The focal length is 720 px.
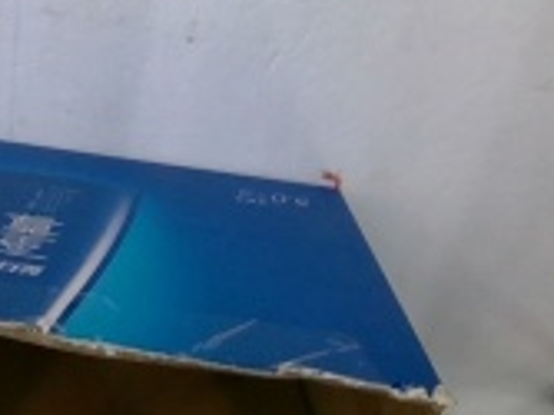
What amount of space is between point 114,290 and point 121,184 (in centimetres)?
9.7

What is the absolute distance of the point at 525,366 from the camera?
1.287ft

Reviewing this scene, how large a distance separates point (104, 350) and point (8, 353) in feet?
0.57

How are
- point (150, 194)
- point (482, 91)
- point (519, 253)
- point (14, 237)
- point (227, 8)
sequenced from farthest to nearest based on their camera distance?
point (519, 253) > point (482, 91) > point (227, 8) > point (150, 194) > point (14, 237)

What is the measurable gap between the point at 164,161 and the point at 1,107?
0.255 ft

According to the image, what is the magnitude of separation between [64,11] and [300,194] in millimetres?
131

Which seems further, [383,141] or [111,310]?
[383,141]

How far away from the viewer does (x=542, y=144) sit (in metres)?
0.35

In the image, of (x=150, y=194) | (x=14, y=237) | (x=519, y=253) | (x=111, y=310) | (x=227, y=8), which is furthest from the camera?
(x=519, y=253)

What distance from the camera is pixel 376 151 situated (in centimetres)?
34.1

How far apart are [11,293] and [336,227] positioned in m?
0.14

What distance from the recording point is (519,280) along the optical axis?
374 millimetres

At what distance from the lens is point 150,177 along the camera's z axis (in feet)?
1.01

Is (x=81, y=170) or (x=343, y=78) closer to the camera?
(x=81, y=170)

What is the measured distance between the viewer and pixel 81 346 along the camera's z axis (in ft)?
0.58

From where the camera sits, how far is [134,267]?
222 mm

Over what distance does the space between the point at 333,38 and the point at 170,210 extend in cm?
11.0

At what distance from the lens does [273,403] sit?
0.33 m

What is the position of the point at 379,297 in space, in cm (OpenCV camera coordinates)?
(3.2, 2.9, 23.8)

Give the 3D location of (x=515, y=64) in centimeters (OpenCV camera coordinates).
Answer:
(10.5, -6.4, 33.5)

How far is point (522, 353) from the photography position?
0.39 m

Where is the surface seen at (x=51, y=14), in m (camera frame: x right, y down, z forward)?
(-0.099, -0.084, 0.302)
